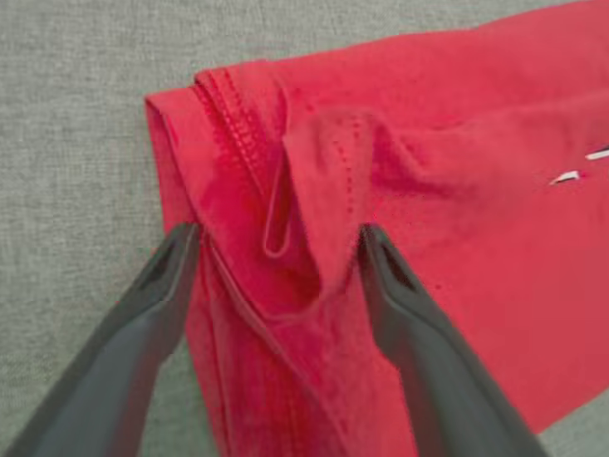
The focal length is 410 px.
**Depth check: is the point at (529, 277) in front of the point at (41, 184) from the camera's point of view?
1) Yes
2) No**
2) No

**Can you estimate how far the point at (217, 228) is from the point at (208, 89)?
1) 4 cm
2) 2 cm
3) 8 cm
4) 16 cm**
1) 4 cm

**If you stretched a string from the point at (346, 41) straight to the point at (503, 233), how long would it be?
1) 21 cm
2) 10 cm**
2) 10 cm

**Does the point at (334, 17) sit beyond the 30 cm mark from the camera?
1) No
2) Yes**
1) No

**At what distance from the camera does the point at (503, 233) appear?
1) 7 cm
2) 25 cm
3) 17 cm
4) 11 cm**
3) 17 cm

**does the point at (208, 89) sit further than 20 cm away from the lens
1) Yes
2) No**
2) No

